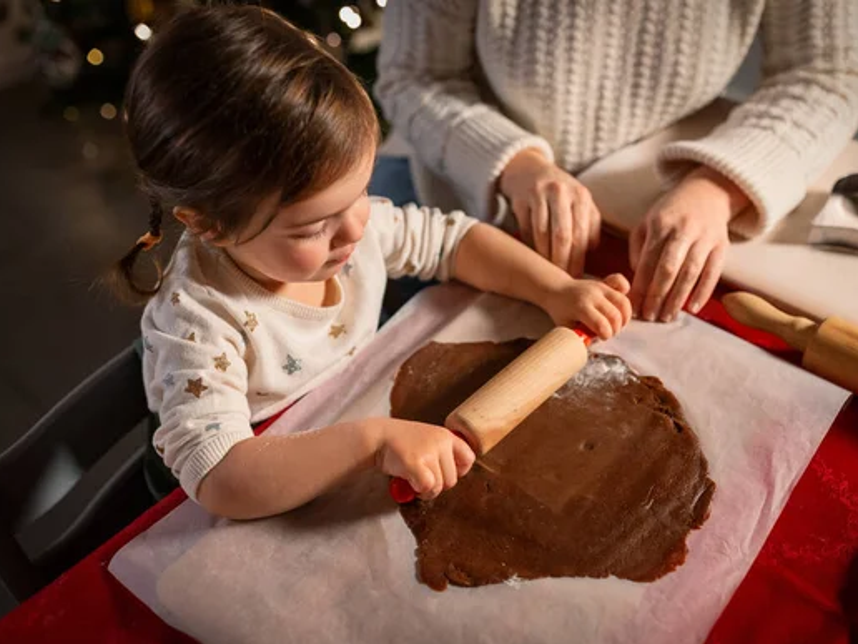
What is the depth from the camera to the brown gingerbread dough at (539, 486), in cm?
66.7
